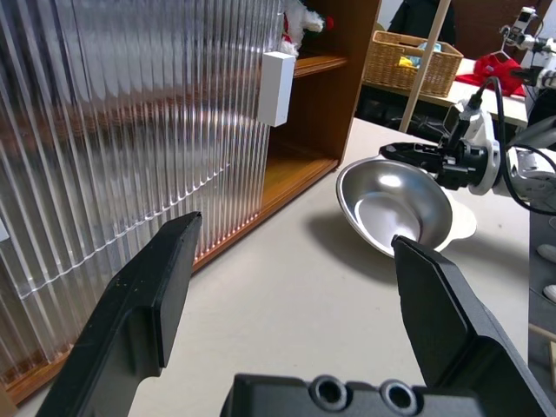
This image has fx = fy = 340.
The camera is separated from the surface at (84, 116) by 0.171 metres.
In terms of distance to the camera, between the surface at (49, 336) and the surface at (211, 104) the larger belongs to the surface at (211, 104).
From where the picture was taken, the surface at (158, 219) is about 0.246 metres away.
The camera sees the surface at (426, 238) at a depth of 0.380 metres.
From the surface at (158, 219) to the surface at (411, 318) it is 0.195 metres.
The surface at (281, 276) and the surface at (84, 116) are 0.216 metres apart.
